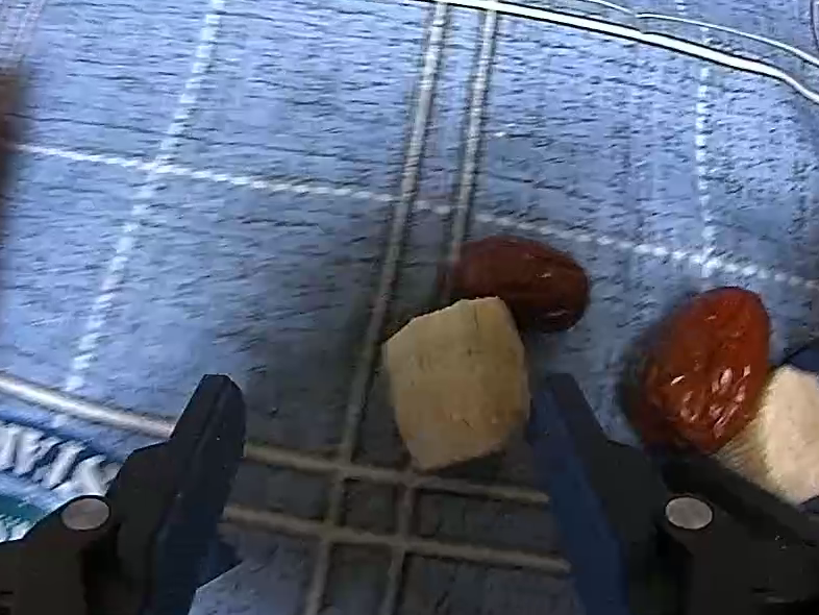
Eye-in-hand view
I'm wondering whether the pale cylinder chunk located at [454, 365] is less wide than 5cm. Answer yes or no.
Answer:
yes
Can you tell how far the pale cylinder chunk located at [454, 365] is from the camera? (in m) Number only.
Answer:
0.122
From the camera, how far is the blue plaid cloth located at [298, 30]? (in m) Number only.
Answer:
0.194
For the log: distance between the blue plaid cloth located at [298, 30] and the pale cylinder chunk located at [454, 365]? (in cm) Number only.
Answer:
12.1
